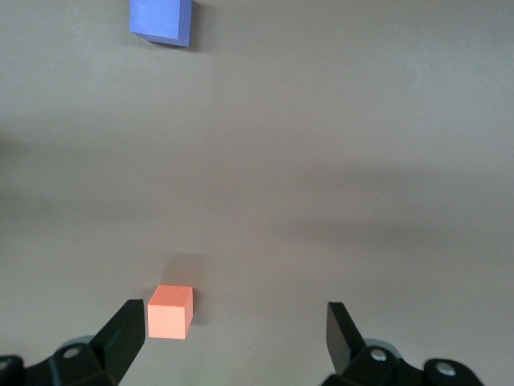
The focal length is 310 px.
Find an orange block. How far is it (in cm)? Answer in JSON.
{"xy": [169, 311], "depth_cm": 49.7}
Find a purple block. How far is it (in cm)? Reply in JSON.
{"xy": [161, 20], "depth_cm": 37.5}
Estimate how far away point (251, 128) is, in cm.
47.1
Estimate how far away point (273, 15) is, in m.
0.427
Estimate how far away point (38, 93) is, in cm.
45.7
